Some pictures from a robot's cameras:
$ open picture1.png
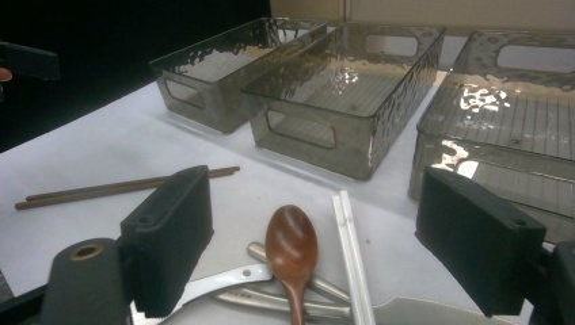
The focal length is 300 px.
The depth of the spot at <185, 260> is 3 in.
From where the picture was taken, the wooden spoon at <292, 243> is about 9 in away.
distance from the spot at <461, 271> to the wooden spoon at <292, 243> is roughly 6 in
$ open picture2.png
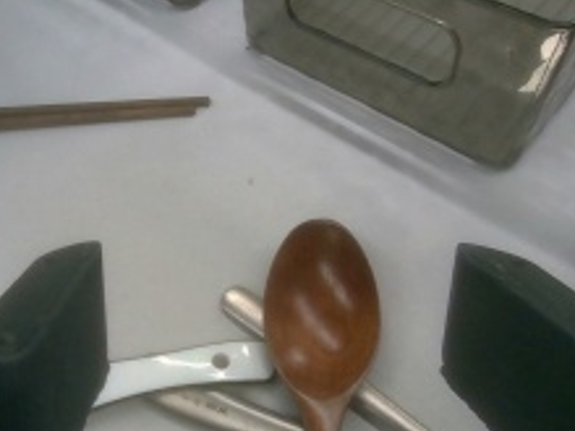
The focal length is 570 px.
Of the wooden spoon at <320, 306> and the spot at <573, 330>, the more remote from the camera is the wooden spoon at <320, 306>.
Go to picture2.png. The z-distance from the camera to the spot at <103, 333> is 4 in.
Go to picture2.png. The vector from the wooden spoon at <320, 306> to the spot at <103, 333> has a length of 4 in.
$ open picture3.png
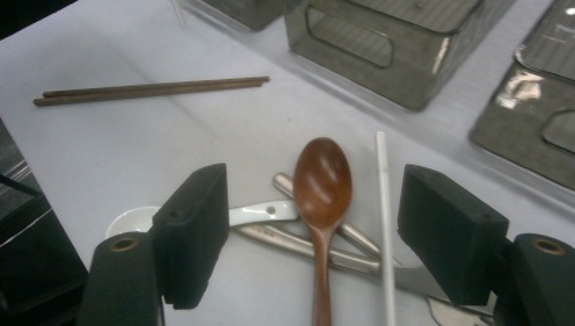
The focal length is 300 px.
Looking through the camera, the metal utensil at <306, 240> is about 8 in away.
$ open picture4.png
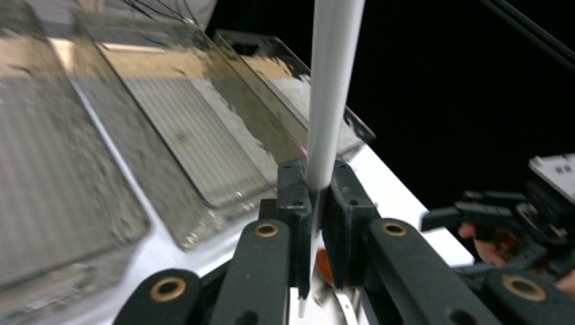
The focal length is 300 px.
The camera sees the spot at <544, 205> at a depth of 11 in.
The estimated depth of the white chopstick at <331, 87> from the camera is 3 in.
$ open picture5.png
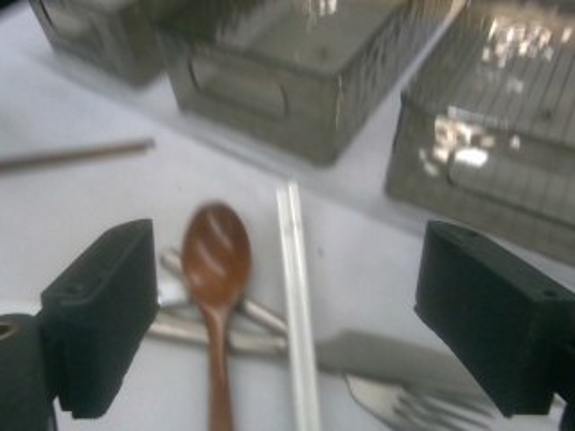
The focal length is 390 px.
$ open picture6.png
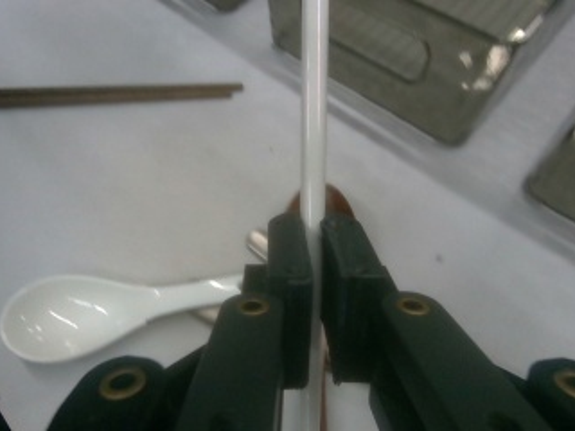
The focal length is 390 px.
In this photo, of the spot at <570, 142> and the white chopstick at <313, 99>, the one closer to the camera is the white chopstick at <313, 99>.
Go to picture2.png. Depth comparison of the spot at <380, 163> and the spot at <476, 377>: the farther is the spot at <380, 163>.
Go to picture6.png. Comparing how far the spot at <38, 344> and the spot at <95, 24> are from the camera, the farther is the spot at <95, 24>.
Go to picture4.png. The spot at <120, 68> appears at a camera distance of 15 in.
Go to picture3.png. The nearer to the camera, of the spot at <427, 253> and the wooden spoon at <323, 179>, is the spot at <427, 253>.
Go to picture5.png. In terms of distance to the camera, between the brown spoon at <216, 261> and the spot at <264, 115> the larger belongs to the spot at <264, 115>.
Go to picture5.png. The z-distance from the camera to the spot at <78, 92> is 14 in.
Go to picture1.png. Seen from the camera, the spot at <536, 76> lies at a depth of 15 in.
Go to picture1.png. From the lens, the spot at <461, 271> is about 3 in away.
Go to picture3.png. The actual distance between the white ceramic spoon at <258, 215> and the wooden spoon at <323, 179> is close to 2 in.
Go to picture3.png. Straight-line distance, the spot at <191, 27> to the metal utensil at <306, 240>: 12 in.
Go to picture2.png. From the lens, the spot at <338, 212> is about 10 in away.
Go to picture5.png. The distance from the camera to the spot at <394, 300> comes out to 9 in.
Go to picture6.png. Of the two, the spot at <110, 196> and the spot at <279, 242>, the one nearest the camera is the spot at <279, 242>.
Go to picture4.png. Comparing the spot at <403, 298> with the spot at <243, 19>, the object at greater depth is the spot at <243, 19>.
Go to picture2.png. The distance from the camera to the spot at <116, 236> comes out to 10 in.
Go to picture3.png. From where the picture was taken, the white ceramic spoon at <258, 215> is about 8 in away.
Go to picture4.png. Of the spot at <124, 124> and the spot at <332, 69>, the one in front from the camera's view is the spot at <332, 69>.
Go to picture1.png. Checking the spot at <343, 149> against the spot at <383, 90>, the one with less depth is the spot at <343, 149>.
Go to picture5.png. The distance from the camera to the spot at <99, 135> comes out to 13 in.
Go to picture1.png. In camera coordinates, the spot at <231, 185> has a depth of 13 in.
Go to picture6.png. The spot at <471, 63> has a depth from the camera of 7 in.
